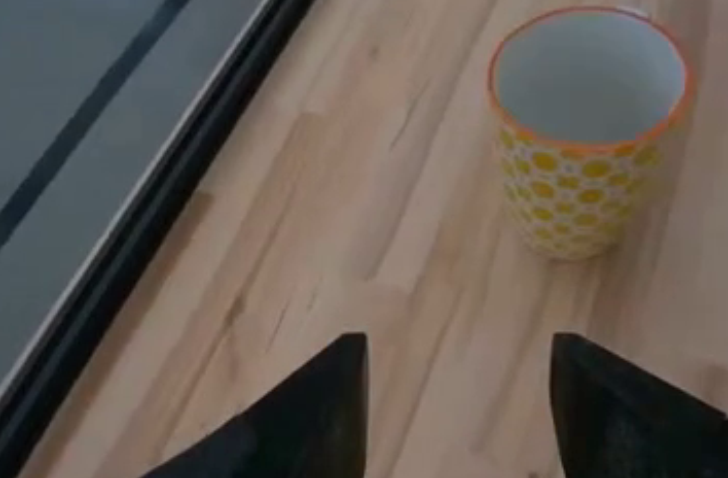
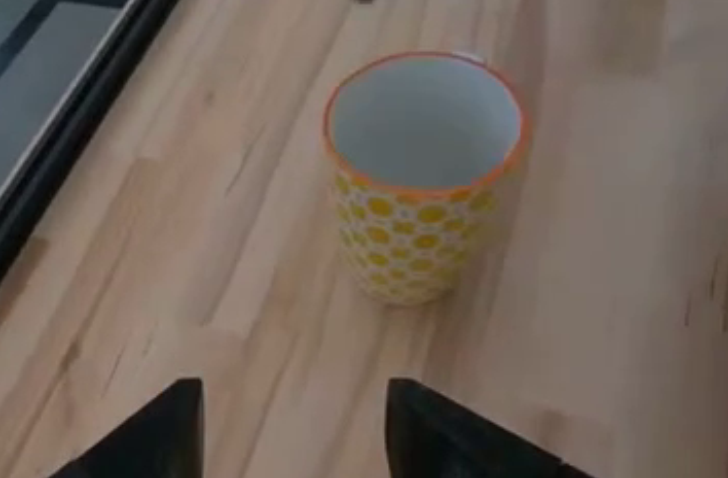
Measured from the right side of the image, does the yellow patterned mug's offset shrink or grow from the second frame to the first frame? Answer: Shrink
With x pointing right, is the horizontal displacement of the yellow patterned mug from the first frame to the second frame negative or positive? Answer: Negative
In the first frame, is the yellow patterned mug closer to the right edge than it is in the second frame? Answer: Yes
